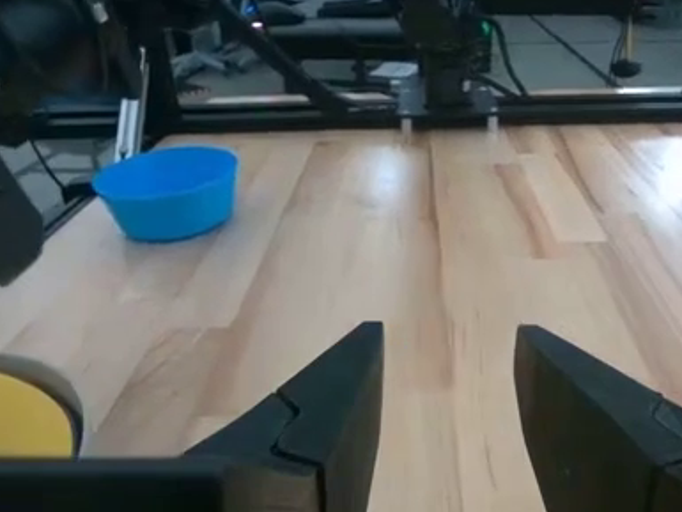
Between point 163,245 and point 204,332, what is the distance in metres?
0.140

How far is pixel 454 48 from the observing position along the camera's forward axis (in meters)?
0.648

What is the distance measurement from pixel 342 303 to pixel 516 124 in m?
0.434

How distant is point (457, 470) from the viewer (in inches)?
10.51

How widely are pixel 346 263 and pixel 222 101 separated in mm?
467

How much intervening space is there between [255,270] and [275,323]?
73 millimetres

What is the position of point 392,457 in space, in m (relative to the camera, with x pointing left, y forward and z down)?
(-0.026, 0.278, 0.097)

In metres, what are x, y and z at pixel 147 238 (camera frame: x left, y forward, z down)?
(0.158, 0.498, -0.015)

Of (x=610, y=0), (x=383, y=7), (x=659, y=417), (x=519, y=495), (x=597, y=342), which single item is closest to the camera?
(x=659, y=417)

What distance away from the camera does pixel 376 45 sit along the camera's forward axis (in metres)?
1.080

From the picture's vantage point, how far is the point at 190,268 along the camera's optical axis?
0.456m

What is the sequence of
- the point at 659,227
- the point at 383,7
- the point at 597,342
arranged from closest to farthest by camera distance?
the point at 597,342, the point at 659,227, the point at 383,7

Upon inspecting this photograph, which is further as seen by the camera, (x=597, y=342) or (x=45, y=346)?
(x=45, y=346)

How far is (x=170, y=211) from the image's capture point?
0.481 metres

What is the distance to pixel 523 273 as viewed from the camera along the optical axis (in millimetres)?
408

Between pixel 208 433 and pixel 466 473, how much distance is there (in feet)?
0.437

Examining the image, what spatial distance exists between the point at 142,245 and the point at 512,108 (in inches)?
18.64

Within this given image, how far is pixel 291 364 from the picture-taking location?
0.346m

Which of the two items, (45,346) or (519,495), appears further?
(45,346)

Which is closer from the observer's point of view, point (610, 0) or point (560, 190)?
point (560, 190)

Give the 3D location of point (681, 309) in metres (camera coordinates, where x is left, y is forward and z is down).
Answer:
(-0.223, 0.353, 0.035)

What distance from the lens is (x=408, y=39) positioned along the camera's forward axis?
0.655 metres

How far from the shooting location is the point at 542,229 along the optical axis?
462 millimetres
